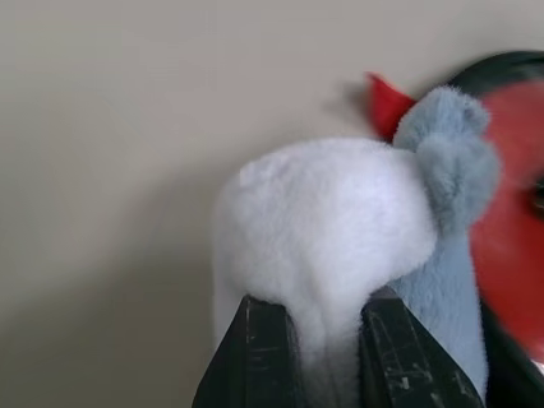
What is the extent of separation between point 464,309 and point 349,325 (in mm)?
36

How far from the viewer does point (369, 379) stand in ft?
0.229

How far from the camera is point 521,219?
0.157 metres

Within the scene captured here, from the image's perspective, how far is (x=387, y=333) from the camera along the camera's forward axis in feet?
0.239

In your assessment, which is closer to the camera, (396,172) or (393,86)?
(396,172)

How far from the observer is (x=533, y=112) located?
18.1cm

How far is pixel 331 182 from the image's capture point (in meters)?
0.095

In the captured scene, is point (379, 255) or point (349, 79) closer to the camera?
point (379, 255)

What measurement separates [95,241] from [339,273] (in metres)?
0.083

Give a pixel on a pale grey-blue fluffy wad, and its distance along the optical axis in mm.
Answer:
(324, 214), 89 mm

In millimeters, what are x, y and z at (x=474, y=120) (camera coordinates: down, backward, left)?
(-18, -113, -45)

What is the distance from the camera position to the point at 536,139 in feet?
0.575

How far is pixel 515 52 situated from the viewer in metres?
0.198

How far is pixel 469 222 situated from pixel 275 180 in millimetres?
40

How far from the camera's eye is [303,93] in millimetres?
184

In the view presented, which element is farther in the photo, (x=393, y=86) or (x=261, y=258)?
(x=393, y=86)

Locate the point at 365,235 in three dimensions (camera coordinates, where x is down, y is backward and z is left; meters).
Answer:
(0.006, -0.088, -0.016)

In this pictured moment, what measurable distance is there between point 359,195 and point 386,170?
1.1 centimetres
